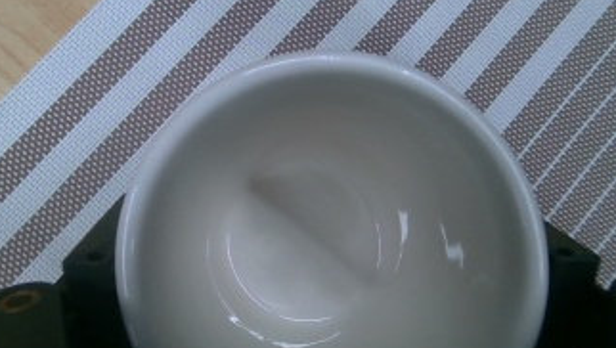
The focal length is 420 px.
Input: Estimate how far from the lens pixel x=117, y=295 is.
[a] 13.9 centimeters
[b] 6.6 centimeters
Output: b
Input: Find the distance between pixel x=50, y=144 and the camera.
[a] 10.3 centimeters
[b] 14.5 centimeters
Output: b
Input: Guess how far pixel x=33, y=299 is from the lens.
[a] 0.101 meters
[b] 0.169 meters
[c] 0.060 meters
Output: c
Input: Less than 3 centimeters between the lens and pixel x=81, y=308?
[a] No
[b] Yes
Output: a
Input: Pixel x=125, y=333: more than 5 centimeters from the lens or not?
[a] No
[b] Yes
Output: b
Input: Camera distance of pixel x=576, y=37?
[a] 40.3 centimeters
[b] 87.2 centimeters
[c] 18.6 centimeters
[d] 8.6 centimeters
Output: c
